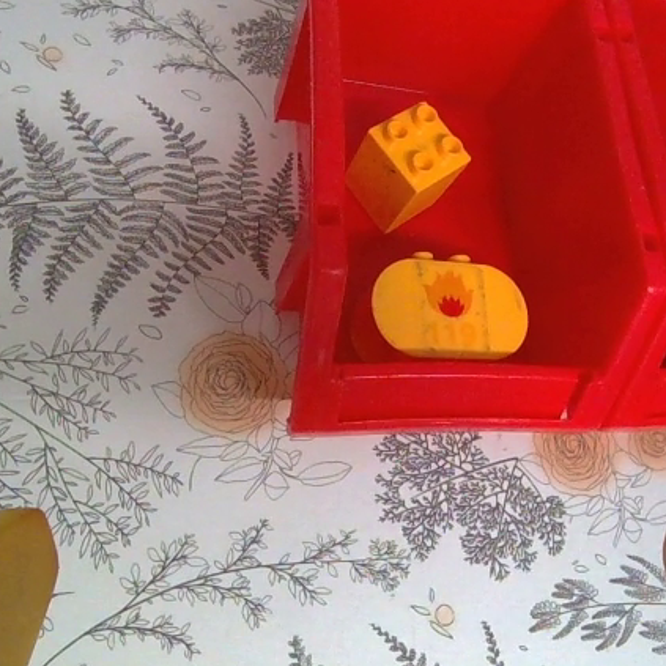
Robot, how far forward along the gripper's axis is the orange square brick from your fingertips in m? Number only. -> 0.169
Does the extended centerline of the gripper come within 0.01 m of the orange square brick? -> No
